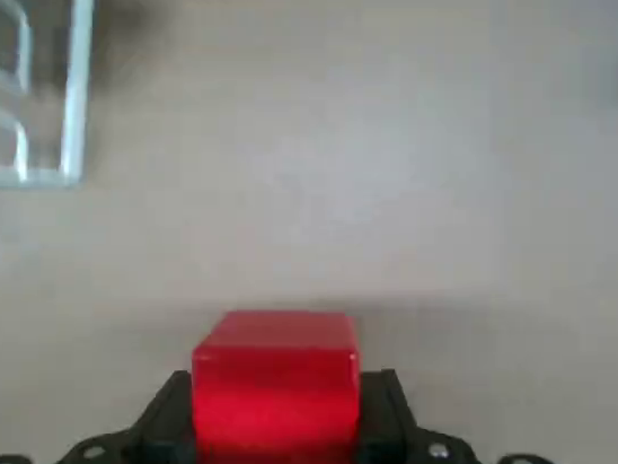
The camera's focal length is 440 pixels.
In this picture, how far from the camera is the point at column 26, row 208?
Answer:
About 0.260 m.
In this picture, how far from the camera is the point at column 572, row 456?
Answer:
About 0.236 m.
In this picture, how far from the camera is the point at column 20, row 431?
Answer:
About 0.256 m.
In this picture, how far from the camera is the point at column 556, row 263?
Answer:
About 0.240 m.
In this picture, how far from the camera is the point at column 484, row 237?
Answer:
About 0.243 m.
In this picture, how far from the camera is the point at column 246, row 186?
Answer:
About 0.252 m.
